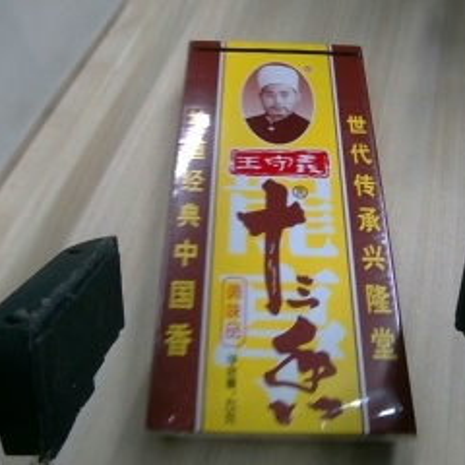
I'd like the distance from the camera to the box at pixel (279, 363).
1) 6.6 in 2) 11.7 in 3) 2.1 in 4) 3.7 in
4) 3.7 in
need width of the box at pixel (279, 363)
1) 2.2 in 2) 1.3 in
1) 2.2 in
